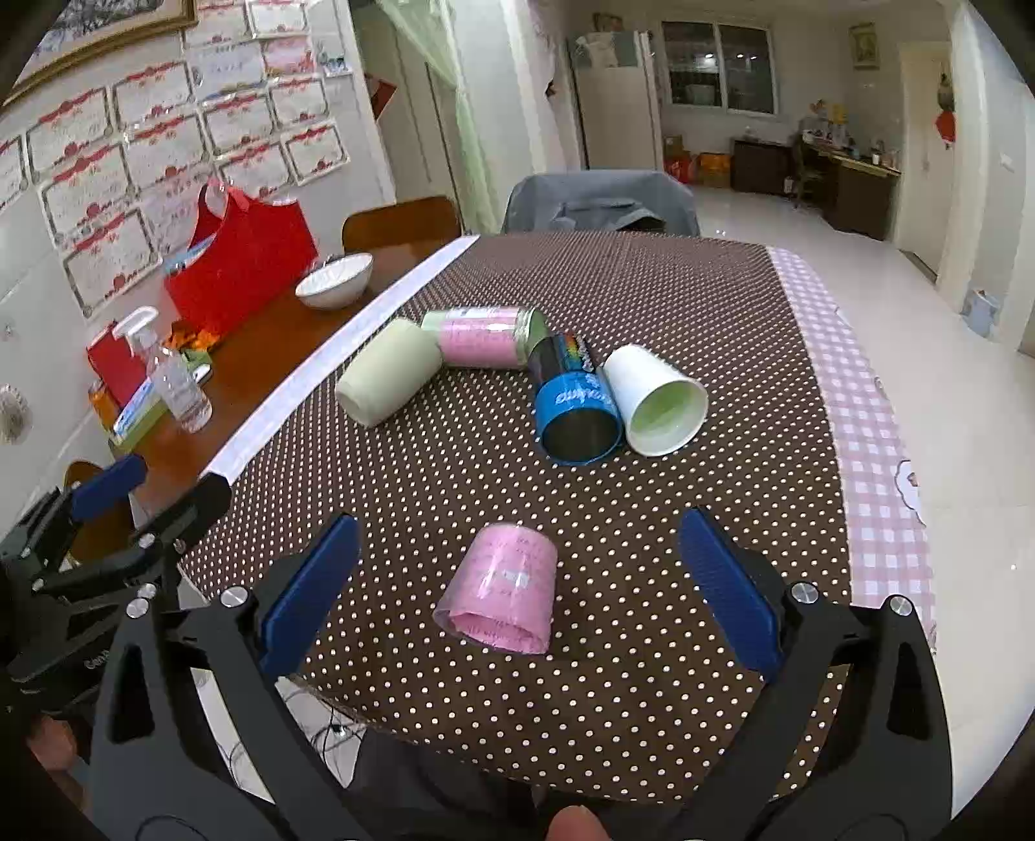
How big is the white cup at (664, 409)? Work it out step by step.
Physical size ≈ 9.2 cm
Edge pixels: (643, 347), (678, 448)
Size in the image = √((678 − 643)² + (448 − 347)²) = 107 px
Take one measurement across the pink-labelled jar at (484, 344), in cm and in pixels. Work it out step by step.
Physical size ≈ 6.3 cm
Edge pixels: (484, 307), (484, 367)
Size in the image = 367 − 307 = 60 px
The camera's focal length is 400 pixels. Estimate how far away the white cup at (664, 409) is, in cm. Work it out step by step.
Distance = focal length × physical size / size in the image = 400 × 9.2 / 107 = 34.4 cm
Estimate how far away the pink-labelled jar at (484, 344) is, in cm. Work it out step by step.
Distance = focal length × physical size / size in the image = 400 × 6.3 / 60 = 42.0 cm
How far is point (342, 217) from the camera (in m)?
1.296
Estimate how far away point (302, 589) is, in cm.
7.6
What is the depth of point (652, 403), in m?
0.325
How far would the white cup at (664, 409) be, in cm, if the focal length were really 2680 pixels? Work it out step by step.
Distance = focal length × physical size / size in the image = 2680 × 9.2 / 107 = 230.4 cm
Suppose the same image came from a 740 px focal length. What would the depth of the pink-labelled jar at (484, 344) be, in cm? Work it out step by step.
Distance = focal length × physical size / size in the image = 740 × 6.3 / 60 = 77.7 cm
